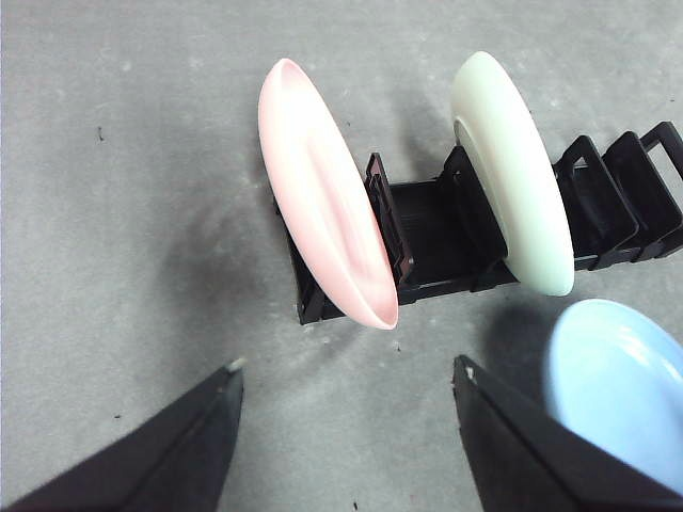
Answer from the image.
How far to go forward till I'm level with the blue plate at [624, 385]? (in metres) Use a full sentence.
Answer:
Moving straight along its axis, the tool tip reaches the level of the blue plate at [624, 385] after 0.245 metres.
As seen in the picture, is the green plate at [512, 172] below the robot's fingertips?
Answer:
No.
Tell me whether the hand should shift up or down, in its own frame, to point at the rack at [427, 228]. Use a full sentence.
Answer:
In gripper coordinates, pointing straight at the rack at [427, 228] requires the gripper to move down.
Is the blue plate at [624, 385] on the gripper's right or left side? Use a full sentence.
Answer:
The lateral correction needed for the blue plate at [624, 385] is to the right.
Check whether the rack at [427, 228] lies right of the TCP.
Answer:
Yes
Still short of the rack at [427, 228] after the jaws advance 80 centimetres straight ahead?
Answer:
No
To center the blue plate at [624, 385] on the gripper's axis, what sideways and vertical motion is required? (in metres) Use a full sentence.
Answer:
In the gripper frame, pointing the fingers straight at the blue plate at [624, 385] calls for a shift of 0.233 metres to the right and 0.177 metres down.
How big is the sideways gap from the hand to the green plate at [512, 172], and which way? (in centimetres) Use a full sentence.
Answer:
The side offset from the fingertips to the green plate at [512, 172] works out to 10.2 centimetres to the right.
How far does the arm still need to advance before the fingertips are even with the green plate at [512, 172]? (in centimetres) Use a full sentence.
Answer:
Moving straight along its axis, the tool tip reaches the level of the green plate at [512, 172] after 20.1 centimetres.
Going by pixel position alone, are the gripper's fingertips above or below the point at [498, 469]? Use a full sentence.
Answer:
In the image, the gripper's fingertips are above the point at [498, 469].
